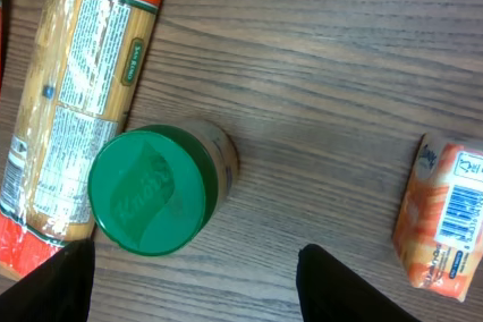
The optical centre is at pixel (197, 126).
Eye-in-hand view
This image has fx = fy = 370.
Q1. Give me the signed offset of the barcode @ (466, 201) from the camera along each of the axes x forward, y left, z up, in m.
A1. [0.169, -0.125, -0.035]

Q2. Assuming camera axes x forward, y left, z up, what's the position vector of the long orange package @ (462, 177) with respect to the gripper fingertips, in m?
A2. [0.075, -0.123, 0.011]

